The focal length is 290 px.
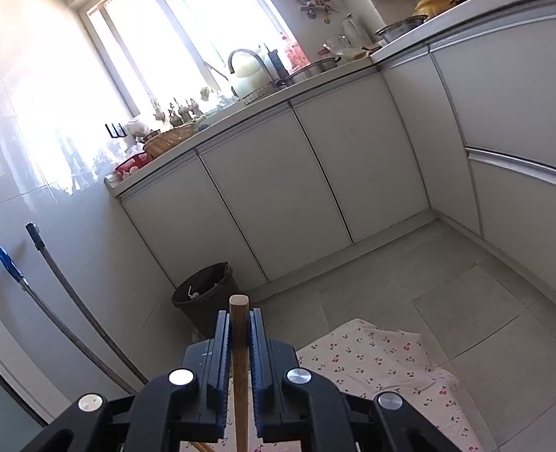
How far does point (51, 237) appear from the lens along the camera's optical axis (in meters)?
0.67

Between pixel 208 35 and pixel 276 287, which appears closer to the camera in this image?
pixel 276 287

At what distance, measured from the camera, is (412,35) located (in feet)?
2.10

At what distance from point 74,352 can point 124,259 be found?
474 millimetres

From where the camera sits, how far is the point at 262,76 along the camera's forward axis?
1.38m

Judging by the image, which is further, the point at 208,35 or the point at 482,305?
the point at 208,35

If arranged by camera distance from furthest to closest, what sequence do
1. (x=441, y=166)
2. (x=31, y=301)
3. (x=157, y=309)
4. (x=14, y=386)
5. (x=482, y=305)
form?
(x=157, y=309), (x=441, y=166), (x=482, y=305), (x=31, y=301), (x=14, y=386)

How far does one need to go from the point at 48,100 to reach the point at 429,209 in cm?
169.5

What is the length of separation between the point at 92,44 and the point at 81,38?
13.1 centimetres

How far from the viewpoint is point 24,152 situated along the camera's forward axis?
2.134 feet

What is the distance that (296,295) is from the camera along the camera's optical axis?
1.26 meters

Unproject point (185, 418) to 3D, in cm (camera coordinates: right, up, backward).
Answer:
(-2.2, -4.9, -6.0)

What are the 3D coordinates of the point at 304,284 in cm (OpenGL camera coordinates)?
(12.1, -25.9, -130.5)

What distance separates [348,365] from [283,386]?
463 mm

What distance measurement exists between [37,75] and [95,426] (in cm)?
138.6

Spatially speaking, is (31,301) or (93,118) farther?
(93,118)

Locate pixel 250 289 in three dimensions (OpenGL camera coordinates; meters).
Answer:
(-0.122, -0.282, -1.287)

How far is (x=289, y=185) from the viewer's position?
1144 mm

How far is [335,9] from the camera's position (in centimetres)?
134.5

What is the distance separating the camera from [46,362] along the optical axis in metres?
0.47

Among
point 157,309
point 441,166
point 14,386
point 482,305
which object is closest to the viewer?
point 14,386

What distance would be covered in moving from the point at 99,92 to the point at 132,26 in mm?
610

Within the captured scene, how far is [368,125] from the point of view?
1.08m
